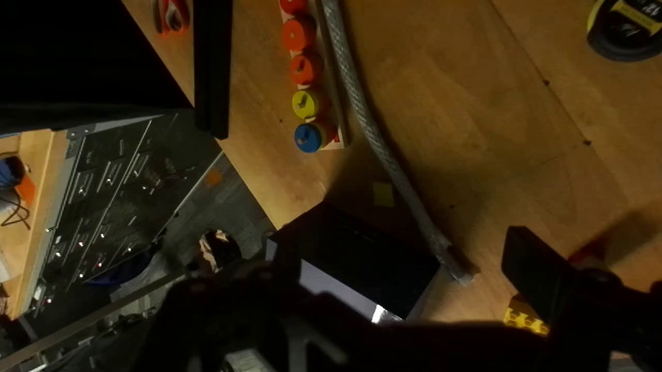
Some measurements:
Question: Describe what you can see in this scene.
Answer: A wooden work surface holds a row of colourful round pieces, a long grey hose or cable, a dark box and a few other items. Black gripper parts show along the bottom edge. To the left, beyond the edge of the surface, there is a dark floor and a set of dark drawers with metal handles.

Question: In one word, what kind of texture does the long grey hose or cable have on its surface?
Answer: Braided

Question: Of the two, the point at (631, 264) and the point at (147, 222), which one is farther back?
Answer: point at (147, 222)

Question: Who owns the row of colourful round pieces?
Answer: The photo can't tell.

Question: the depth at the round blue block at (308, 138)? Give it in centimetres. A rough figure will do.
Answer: 47

